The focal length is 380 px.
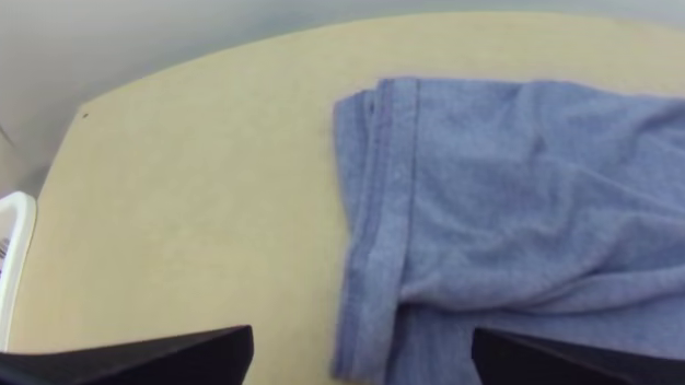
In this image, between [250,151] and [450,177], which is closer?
[450,177]

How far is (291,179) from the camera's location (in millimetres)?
219

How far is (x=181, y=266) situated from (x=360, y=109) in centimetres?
13.8

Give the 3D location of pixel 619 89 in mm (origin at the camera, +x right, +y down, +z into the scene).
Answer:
(208, -87, 225)

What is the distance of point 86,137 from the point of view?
0.305m

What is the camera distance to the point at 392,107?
21.0cm

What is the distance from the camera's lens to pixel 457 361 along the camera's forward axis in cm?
14.2

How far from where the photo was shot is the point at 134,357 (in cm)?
5.7

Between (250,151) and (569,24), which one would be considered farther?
(569,24)

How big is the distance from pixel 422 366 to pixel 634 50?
1.085 feet

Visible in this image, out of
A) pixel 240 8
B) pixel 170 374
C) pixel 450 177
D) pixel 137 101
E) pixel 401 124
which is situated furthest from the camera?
pixel 240 8

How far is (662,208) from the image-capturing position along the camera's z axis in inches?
6.06

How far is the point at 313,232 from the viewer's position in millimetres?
195

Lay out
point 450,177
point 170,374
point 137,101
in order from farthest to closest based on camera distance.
1. point 137,101
2. point 450,177
3. point 170,374

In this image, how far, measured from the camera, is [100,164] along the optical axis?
27.2 centimetres

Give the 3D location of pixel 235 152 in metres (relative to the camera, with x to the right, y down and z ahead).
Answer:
(-0.070, -0.027, 0.241)

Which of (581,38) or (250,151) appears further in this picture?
(581,38)

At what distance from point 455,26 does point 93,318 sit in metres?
0.345

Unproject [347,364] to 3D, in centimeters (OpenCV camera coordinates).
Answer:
(0.1, 6.7, 13.7)

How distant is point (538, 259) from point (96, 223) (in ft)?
0.918

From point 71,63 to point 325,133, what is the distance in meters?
0.473

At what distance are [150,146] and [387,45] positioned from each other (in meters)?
0.201

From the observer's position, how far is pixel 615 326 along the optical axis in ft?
0.432
